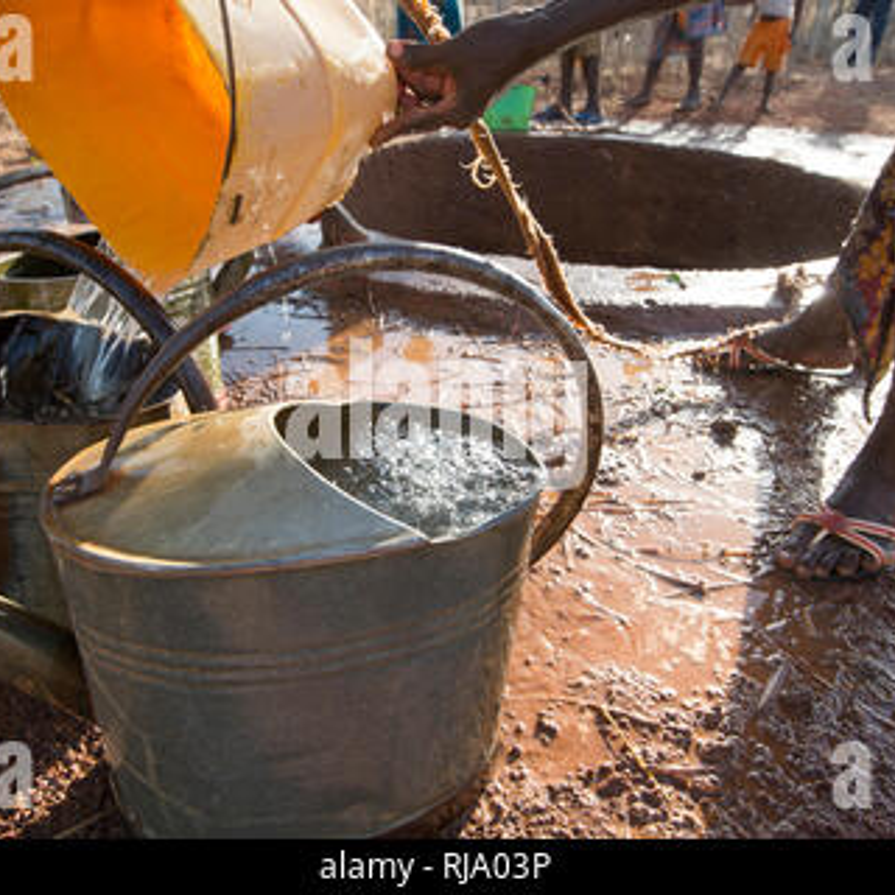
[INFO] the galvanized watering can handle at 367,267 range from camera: 725 millimeters.
